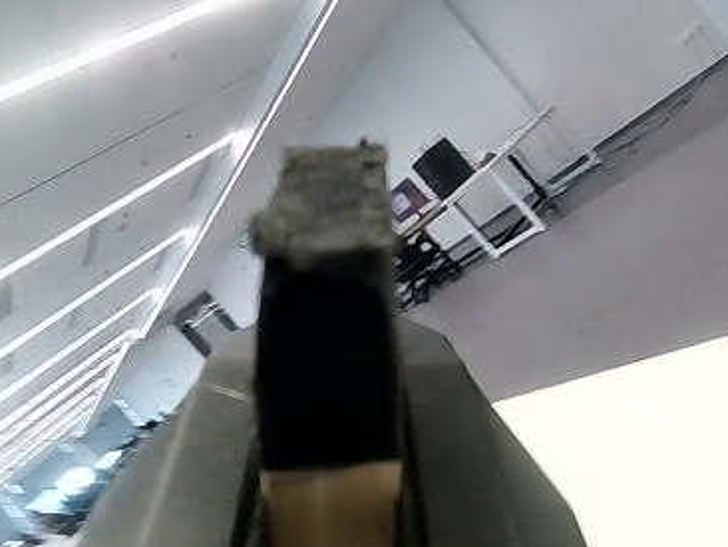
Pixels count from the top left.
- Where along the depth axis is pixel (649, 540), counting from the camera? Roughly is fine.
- 34 centimetres
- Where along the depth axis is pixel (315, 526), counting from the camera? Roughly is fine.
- 6 centimetres
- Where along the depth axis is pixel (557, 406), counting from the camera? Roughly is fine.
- 55 centimetres
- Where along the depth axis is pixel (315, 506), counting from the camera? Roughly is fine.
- 6 centimetres
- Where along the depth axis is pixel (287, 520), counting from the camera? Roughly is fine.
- 6 centimetres
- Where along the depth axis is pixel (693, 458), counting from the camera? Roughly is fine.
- 37 centimetres
